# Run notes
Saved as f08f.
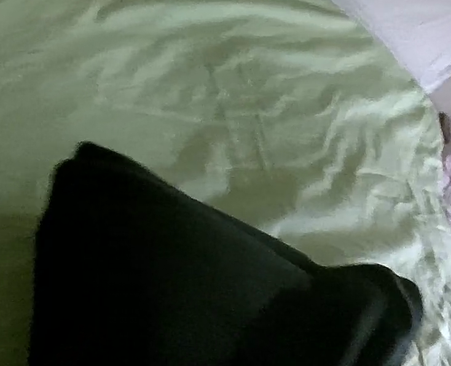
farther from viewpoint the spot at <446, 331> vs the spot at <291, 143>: The spot at <446, 331>
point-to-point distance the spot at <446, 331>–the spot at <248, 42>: 0.46m
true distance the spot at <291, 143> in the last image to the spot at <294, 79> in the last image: 0.08m
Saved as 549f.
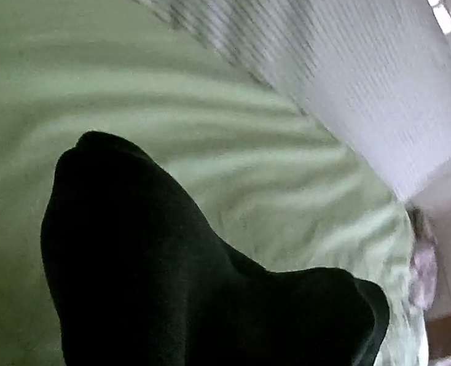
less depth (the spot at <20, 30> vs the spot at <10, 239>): The spot at <10, 239>
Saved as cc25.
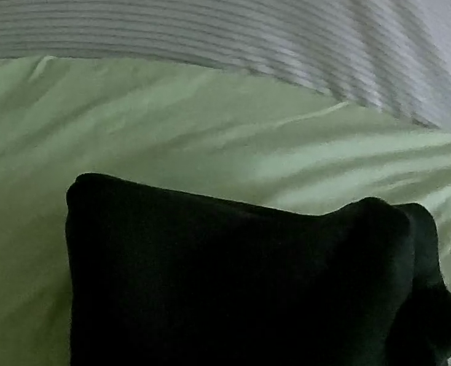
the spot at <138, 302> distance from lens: 0.16m
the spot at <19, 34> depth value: 0.36m
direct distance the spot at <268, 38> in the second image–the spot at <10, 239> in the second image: 0.36m
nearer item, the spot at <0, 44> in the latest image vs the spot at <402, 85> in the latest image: The spot at <0, 44> in the latest image
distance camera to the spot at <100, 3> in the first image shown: 0.21m
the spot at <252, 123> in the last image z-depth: 0.36m
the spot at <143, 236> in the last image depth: 0.17m
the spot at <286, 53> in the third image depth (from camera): 0.41m
